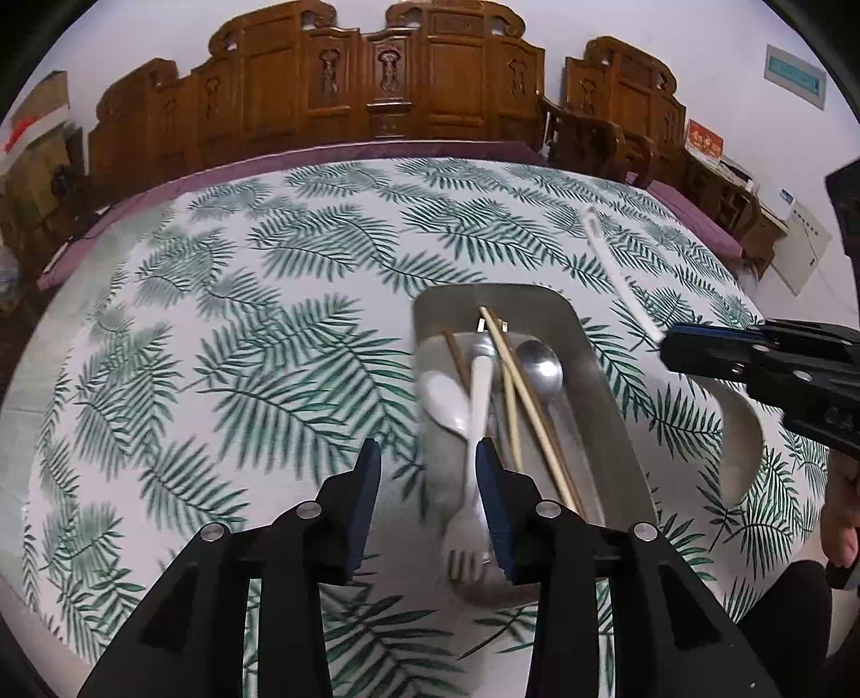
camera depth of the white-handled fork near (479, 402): 0.217m
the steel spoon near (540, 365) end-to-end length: 0.048m
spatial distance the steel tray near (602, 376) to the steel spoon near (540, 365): 0.049m
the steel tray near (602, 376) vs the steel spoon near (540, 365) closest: the steel tray
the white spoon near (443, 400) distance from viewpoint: 0.223m
